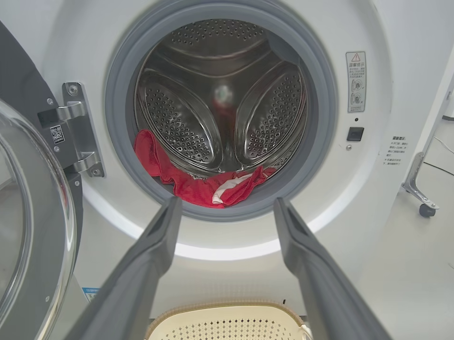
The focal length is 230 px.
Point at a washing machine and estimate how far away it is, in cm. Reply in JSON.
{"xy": [257, 102], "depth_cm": 62.1}
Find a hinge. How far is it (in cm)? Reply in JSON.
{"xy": [73, 114], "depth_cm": 29.1}
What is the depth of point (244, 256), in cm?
43.0
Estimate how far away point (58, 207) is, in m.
0.205
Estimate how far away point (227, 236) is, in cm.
41.5
